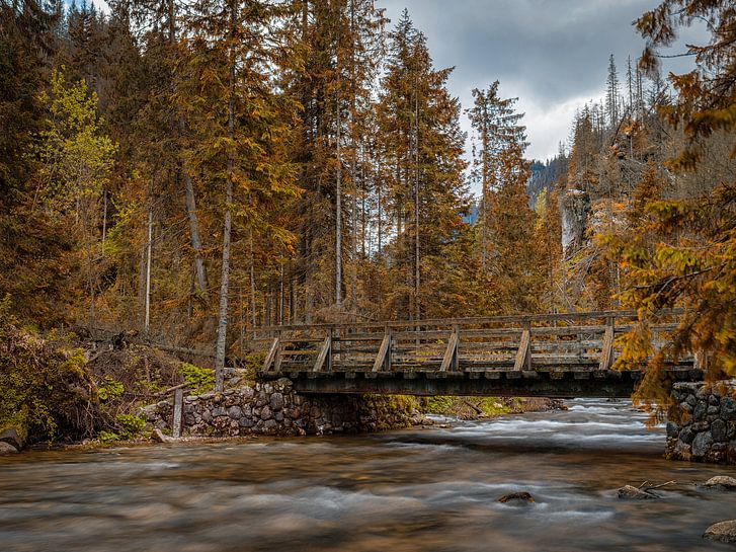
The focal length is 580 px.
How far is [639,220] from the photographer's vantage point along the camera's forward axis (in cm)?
806

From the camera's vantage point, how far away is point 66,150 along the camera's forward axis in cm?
2573

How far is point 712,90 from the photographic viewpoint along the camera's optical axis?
21.2 feet

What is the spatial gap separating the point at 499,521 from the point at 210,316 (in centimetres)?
1739

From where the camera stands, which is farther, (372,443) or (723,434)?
(372,443)

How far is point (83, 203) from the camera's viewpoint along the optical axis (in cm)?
2559

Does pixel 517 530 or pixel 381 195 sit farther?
pixel 381 195

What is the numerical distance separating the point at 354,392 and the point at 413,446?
2267 mm

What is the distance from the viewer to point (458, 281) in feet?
81.7

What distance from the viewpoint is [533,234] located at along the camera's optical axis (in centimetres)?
3897

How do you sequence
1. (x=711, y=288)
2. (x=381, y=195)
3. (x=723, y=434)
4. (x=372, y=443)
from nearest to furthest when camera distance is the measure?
(x=711, y=288) < (x=723, y=434) < (x=372, y=443) < (x=381, y=195)

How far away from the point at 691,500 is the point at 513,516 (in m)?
2.93

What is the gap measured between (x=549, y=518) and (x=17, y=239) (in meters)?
15.8

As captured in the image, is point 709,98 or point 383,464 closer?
point 709,98

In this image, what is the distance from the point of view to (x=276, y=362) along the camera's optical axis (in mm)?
18079

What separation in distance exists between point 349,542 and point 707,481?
668 cm

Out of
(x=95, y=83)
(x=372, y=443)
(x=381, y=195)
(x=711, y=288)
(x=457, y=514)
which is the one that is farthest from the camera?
(x=95, y=83)

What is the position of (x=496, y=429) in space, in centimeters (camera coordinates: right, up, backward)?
(455, -545, -2054)

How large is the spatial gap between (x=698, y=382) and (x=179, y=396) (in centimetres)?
1282

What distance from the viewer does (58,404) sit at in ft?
45.8

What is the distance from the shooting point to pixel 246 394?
17450 millimetres

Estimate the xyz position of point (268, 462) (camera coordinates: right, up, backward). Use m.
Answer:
(-2.22, -4.16, -12.94)

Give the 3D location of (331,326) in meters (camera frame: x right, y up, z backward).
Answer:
(-1.12, -1.55, -17.73)
